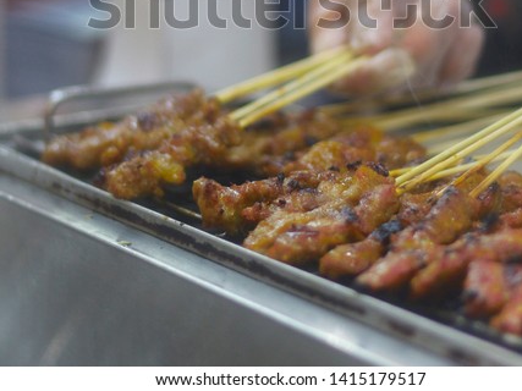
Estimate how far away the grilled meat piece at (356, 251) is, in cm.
133.9
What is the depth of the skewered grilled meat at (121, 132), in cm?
150.9
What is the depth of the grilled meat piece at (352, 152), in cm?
147.8
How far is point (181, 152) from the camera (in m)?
1.46
